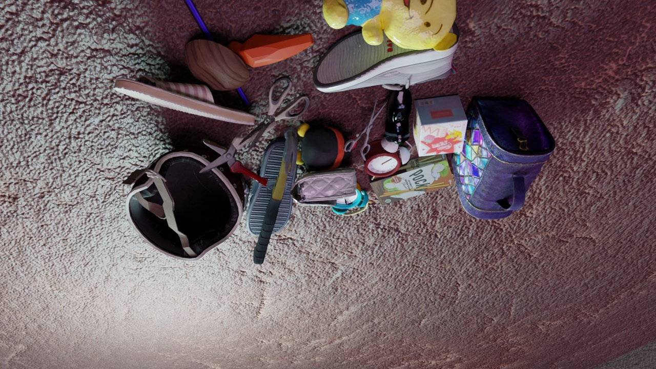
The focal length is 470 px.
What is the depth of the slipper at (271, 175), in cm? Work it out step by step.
Opposite edges: (277, 137), (258, 235)
Real span across the line of sight ≈ 23.2 cm
Span in pixels = √((277 − 258)² + (235 − 137)²) = 100 px
Depth = focal length × real span / span in pixels = 470 × 23.2 / 100 = 109.0 cm
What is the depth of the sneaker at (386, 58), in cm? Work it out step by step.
Opposite edges: (317, 64), (454, 51)
Real span across the line of sight ≈ 24.8 cm
Span in pixels = √((454 − 317)² + (64 − 51)²) = 138 px
Depth = focal length × real span / span in pixels = 470 × 24.8 / 138 = 84.5 cm
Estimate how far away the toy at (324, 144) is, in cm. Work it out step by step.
Opposite edges: (298, 150), (350, 150)
Real span across the line of sight ≈ 11.1 cm
Span in pixels = 350 − 298 = 52 px
Depth = focal length × real span / span in pixels = 470 × 11.1 / 52 = 100.3 cm
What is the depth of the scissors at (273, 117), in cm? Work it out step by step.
Opposite edges: (290, 78), (249, 149)
Real span across the line of sight ≈ 16.0 cm
Span in pixels = √((290 − 249)² + (149 − 78)²) = 82 px
Depth = focal length × real span / span in pixels = 470 × 16.0 / 82 = 91.7 cm
